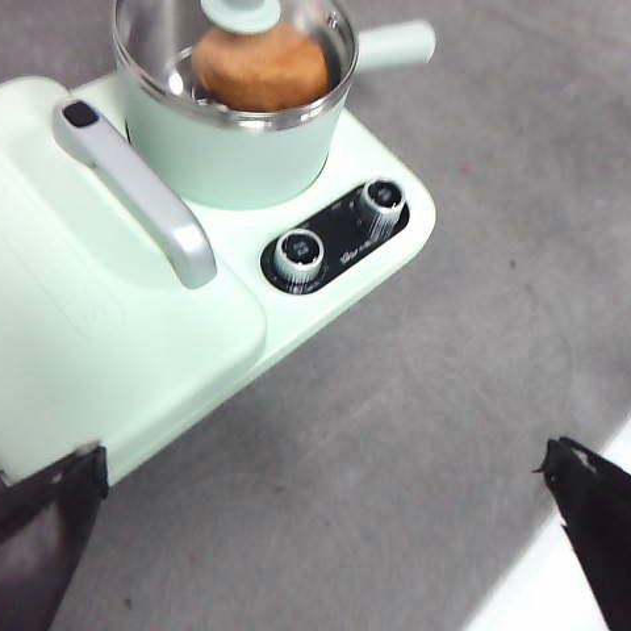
From the lens, the lid @ <62, 338> is about 13.3in away.
From the lens, the orange-brown potato @ <270, 71> is about 15.7in away.
Before approaching the orange-brown potato @ <270, 71>, the arm must first move 1.6in to the left and 3.3in up.
With respect to the gripper tips, the lateral displacement of the lid @ <62, 338> is 5.9in to the left.
